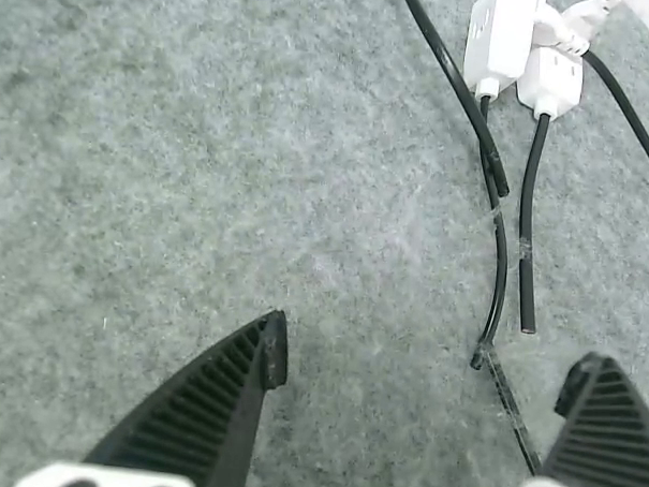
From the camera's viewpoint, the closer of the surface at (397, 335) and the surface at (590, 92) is the surface at (397, 335).
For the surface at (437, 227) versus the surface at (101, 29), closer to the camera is the surface at (101, 29).
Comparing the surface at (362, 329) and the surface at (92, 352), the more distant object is the surface at (362, 329).
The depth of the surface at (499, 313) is nineteen centimetres.
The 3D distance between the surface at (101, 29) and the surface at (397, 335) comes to fifteen centimetres.
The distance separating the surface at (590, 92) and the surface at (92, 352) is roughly twenty-seven centimetres.
